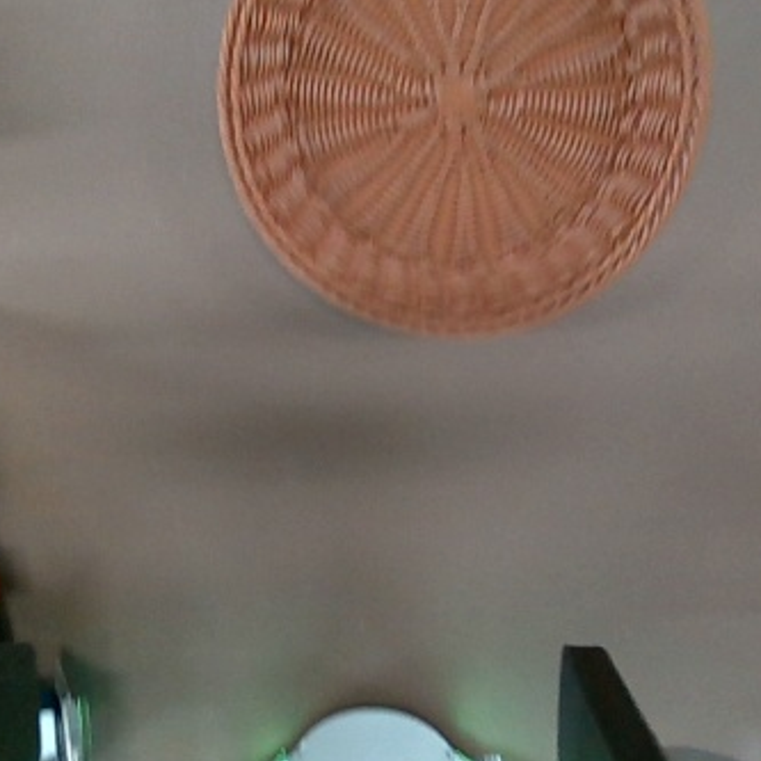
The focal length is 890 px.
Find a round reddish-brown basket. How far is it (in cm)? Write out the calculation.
Pixel: (465, 78)
Endpoints: (220, 78), (709, 78)
Size in pixels = 709 - 220 = 489 px
Real size ~ 29.0 cm
Distance = focal length * real size / size in pixels = 890 * 29.0 / 489 = 52.8 cm
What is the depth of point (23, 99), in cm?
59.9
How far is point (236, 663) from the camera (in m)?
0.741
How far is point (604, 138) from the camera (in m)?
0.572
